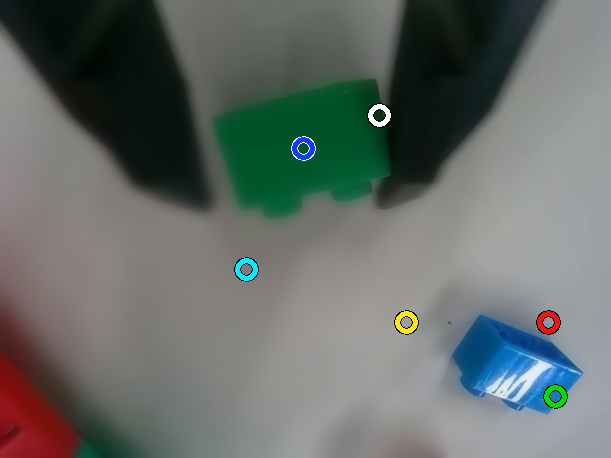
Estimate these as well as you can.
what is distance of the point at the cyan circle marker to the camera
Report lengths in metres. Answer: 0.123 metres
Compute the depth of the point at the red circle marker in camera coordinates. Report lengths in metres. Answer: 0.134 metres
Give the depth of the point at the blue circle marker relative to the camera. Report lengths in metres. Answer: 0.085 metres
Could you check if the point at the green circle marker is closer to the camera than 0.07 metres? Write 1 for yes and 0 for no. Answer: 0
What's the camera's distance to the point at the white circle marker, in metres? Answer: 0.084 metres
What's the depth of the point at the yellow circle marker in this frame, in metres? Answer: 0.132 metres
